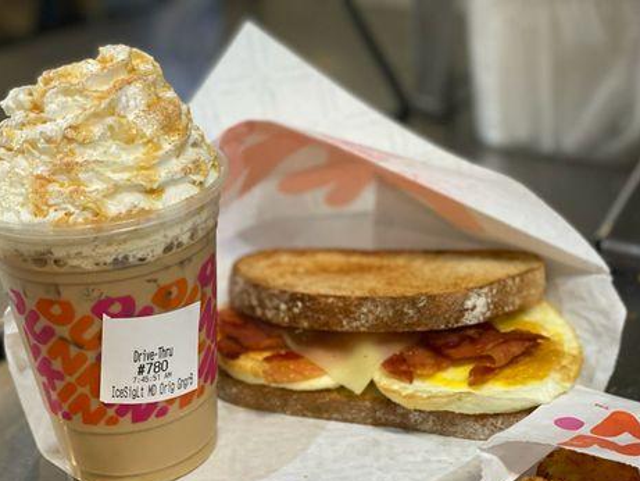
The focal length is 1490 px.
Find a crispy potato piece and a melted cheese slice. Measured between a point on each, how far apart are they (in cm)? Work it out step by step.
Crispy potato piece: at (586, 473), depth ≈ 50.9 cm
Melted cheese slice: at (349, 353), depth ≈ 58.3 cm
Difference in the image plane ≈ 8.9 cm
Depth difference = 58.3 - 50.9 = 7.4 cm
Straight-line distance = √(difference in the image plane² + depth difference²) = √(8.9² + 7.4²) = 11.6 cm
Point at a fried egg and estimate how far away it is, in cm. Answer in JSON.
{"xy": [507, 380], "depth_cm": 55.7}
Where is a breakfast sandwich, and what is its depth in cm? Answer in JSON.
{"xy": [396, 338], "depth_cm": 58.7}
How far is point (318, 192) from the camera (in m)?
0.669
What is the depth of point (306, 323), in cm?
58.8
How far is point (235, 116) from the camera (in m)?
0.622
